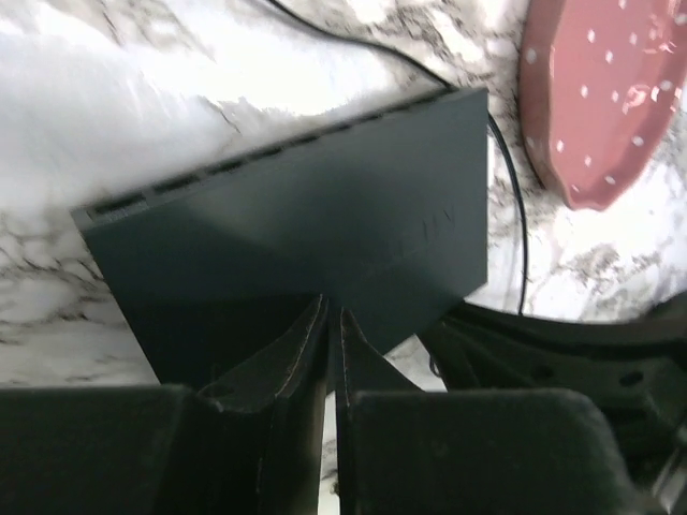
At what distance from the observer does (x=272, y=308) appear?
0.142 metres

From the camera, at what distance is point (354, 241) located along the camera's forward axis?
0.156 m

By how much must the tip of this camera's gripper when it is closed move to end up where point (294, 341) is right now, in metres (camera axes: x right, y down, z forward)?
(-0.007, 0.001, -0.043)

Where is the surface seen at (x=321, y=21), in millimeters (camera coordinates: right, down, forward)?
(-9, -85, 147)

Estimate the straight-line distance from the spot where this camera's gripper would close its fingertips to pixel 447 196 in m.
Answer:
0.075

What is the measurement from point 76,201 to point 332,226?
7.8cm

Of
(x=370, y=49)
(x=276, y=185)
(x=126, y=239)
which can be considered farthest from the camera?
(x=370, y=49)

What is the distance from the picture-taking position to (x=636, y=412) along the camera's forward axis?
125 mm

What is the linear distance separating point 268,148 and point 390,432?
5.10 inches

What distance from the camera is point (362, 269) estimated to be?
0.533 feet

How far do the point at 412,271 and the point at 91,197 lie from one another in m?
0.121

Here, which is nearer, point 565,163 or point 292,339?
point 292,339

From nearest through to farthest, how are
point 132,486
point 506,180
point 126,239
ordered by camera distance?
point 132,486 → point 126,239 → point 506,180

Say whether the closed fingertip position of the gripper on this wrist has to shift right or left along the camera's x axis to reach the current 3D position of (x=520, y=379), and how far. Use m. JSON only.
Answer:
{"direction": "right", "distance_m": 0.075}

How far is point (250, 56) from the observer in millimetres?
136

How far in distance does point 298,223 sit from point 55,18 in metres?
0.082

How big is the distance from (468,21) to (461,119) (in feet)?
0.176

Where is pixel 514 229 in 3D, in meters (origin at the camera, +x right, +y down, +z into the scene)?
(0.109, -0.022, 0.270)

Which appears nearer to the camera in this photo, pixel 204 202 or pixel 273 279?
pixel 204 202

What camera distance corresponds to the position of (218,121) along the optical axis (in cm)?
13.6

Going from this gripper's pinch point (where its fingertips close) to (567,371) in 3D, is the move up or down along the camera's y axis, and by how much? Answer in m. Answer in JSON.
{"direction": "down", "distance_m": 0.022}

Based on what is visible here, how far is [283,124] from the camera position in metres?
0.151

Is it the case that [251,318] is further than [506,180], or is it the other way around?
[506,180]

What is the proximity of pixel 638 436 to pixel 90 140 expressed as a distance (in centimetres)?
18.2

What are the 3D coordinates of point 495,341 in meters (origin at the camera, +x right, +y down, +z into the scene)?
(0.067, 0.035, 0.188)

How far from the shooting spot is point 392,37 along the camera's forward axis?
0.167m

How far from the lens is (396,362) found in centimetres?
23.8
